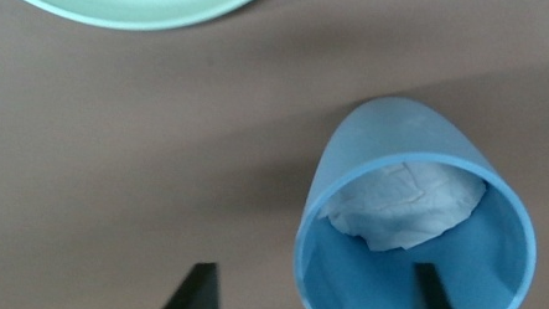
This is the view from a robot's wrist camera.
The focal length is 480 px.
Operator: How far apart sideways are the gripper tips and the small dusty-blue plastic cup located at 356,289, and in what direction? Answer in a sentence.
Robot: The side-to-side move that centers the gripper on the small dusty-blue plastic cup located at 356,289 is 1.5 cm to the right.
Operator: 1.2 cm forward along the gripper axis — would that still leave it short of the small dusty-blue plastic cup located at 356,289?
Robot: Yes
